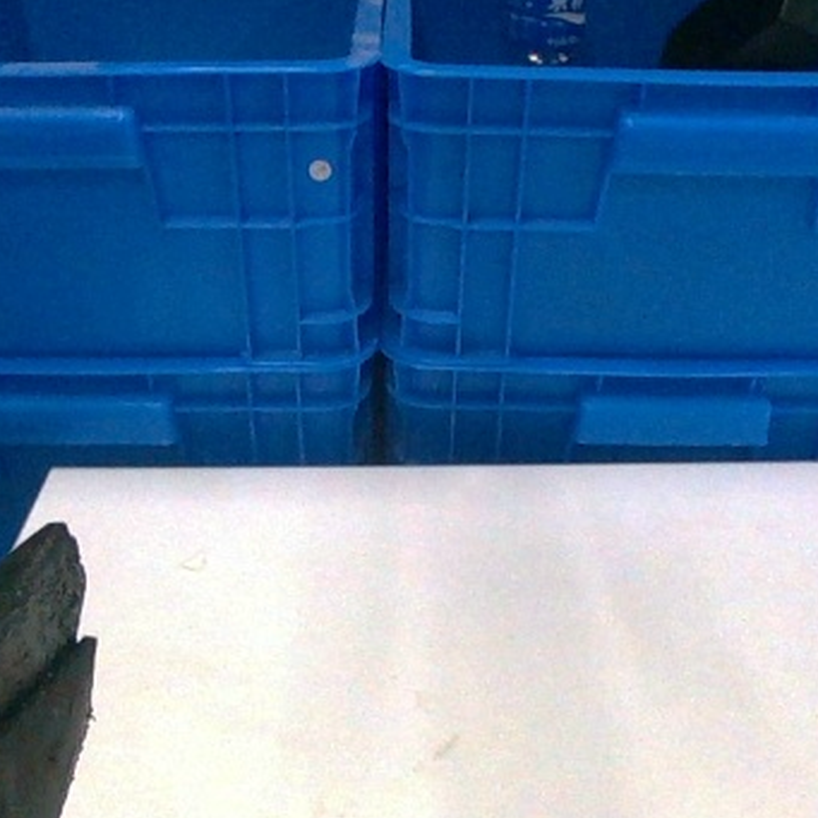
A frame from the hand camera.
from the fingertips, is the blue crate located at (x=29, y=145) under 50 cm away
Write 1 for yes and 0 for no.
Answer: 1
